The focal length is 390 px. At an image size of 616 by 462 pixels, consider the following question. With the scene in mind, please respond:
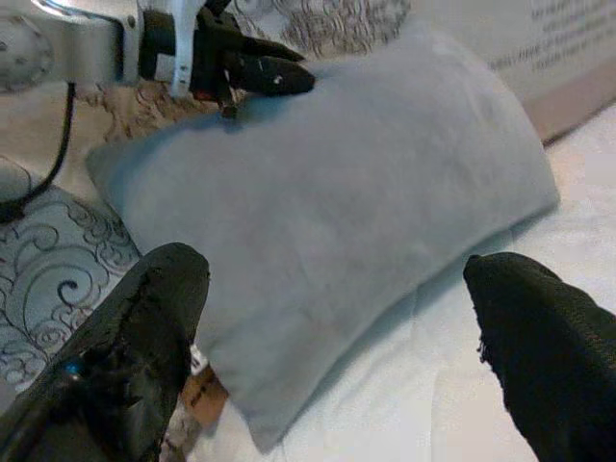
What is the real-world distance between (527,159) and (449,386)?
0.244m

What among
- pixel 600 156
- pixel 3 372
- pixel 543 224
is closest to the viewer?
pixel 3 372

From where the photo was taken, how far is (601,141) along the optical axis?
1.790ft

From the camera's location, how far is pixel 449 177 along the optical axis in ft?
1.117

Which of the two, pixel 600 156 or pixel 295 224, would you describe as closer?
pixel 295 224

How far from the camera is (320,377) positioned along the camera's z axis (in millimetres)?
301

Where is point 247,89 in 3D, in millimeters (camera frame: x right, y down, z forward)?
(-50, -114, 316)

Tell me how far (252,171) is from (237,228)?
4.6 centimetres

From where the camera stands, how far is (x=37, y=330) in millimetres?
281

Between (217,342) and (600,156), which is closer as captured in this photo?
(217,342)

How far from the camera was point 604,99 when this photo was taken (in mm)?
625

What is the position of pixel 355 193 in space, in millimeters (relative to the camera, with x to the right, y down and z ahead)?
(37, -27, 305)

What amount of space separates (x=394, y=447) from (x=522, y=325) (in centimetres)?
22.0

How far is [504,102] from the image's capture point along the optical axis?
375mm

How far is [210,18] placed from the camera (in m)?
0.276

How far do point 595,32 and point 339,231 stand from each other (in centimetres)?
56.6

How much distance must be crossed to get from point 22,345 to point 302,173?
236 mm

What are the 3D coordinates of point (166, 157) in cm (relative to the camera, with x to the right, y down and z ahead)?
(-11.2, -5.7, 30.6)

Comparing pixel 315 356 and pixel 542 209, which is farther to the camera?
pixel 542 209

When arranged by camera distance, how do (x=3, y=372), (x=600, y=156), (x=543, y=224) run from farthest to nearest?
(x=600, y=156)
(x=543, y=224)
(x=3, y=372)

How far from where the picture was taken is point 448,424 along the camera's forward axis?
0.857 feet

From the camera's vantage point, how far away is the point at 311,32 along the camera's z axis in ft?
1.264

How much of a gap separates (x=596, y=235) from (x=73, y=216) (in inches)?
19.03
